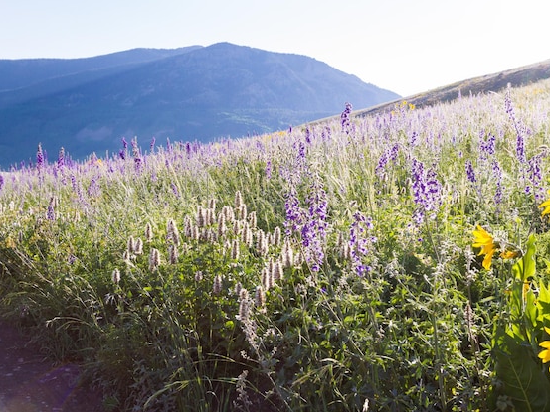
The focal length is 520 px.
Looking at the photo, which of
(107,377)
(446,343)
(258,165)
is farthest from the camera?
(258,165)

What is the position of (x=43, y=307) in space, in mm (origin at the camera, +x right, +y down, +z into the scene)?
(-1937, 848, 4291)

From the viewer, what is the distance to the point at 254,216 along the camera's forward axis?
134 inches

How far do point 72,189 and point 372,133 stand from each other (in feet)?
15.8

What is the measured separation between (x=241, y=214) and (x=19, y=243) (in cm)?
307

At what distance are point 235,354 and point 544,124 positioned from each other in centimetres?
549

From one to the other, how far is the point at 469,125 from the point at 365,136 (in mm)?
1871

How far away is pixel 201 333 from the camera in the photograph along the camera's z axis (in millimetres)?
3076

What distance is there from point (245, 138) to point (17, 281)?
661 cm

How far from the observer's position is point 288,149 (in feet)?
22.3

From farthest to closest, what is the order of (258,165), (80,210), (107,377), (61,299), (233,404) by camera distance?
(258,165) → (80,210) → (61,299) → (107,377) → (233,404)

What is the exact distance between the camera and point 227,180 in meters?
6.99

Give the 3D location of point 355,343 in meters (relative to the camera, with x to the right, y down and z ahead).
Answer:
(0.36, 0.62, 2.34)

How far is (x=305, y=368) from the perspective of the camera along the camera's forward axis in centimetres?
251

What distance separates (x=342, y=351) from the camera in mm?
2490

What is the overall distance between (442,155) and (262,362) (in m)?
4.42

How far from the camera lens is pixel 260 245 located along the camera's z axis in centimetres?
306

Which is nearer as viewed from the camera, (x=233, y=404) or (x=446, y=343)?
(x=446, y=343)

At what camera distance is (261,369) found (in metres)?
2.51

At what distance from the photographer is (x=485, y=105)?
9572mm

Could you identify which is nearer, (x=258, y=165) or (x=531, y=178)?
(x=531, y=178)

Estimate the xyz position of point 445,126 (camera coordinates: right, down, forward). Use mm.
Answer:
(2402, -1125, 7405)
